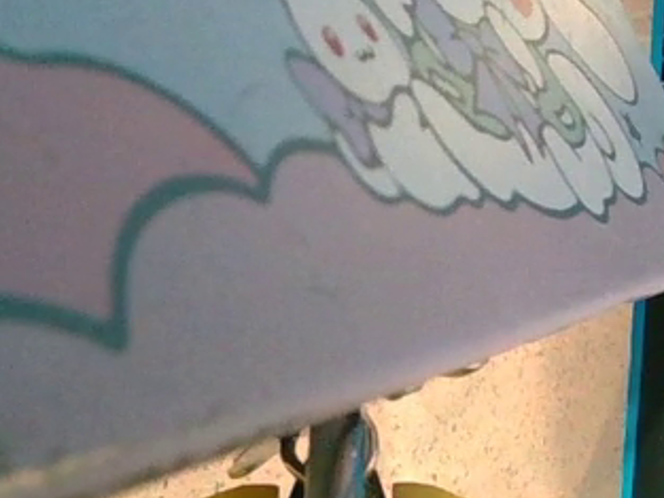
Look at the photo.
Q: Pick the farther one: the spot at pixel column 461, row 458 or the spot at pixel column 166, row 357.
A: the spot at pixel column 461, row 458
Q: Does the spot at pixel column 92, row 159 lie beyond 2 centimeters of the camera? Reply YES or NO.
A: YES
Q: Distance, the spot at pixel column 359, row 206 to the spot at pixel column 412, row 285? Report lengths in centimetres.
A: 0.7 centimeters
Q: which one closer to camera, the spot at pixel column 563, row 446 or the spot at pixel column 90, row 285?
A: the spot at pixel column 90, row 285
Q: Need depth of the spot at pixel column 359, row 206 from the camera. Report lengths in centimetres.
A: 6.3 centimeters
Q: What is the distance between the camera and the spot at pixel column 412, row 285? Report lengths in centimetres.
A: 6.4 centimeters
